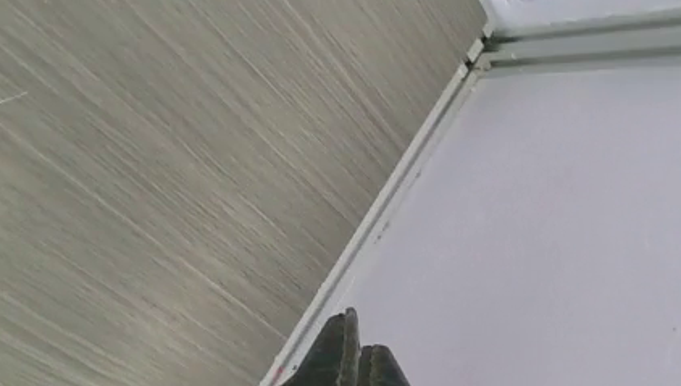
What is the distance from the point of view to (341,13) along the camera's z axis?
507mm

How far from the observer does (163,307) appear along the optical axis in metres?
0.433

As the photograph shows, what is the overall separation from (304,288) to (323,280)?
0.74 inches

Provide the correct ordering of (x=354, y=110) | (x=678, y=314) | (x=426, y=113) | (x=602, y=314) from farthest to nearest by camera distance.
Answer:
(x=426, y=113)
(x=354, y=110)
(x=602, y=314)
(x=678, y=314)

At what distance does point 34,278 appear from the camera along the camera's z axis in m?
0.384

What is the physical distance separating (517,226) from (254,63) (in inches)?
8.68

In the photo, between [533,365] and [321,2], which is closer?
[533,365]

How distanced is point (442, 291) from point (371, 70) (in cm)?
17.2

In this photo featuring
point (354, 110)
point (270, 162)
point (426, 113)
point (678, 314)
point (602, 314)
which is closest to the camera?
point (678, 314)

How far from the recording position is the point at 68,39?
39.1 centimetres

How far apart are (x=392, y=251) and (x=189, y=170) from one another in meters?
0.197

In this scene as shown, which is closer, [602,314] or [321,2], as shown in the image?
[602,314]

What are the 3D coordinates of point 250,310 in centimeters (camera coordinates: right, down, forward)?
(-6.1, 8.1, 47.4)

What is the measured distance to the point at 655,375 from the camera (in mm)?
377

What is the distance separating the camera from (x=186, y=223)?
1.444 ft

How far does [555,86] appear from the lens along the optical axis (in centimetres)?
59.1

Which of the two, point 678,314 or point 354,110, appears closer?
point 678,314

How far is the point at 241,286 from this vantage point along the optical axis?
468 mm

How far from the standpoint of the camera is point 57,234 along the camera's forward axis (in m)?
0.390

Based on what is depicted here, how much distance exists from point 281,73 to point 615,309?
264mm

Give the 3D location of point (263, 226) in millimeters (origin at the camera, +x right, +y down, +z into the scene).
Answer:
(-51, 24, 476)

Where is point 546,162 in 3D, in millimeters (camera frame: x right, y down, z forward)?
(160, -23, 540)

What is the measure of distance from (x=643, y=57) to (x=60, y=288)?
44.9cm
